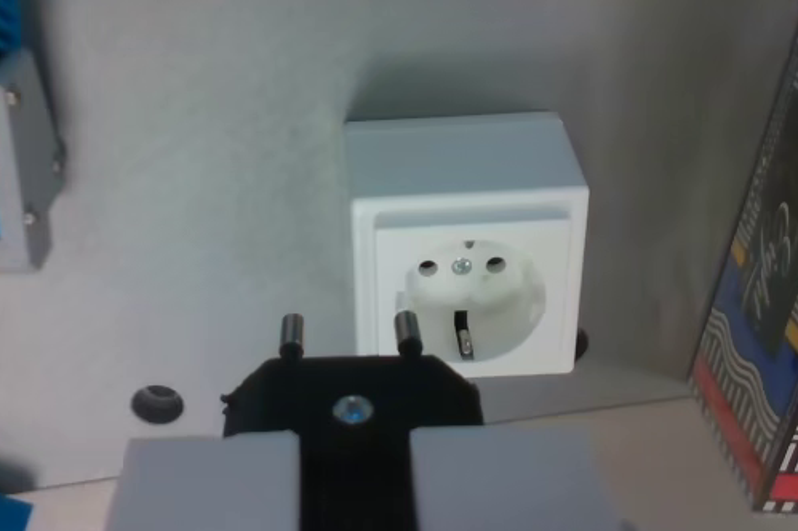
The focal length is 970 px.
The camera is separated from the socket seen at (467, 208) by 250 mm.
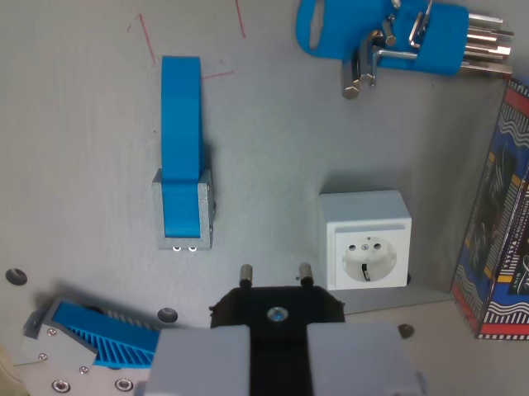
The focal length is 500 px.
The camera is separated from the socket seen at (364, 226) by 362 mm.
